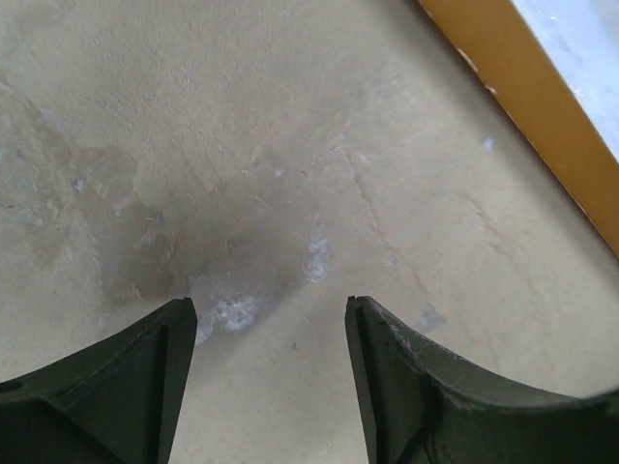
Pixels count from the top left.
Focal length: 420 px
How far are the gripper fingertips from the brown backing board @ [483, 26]?
1: 23.8 cm 2: 12.1 cm
2: 12.1 cm
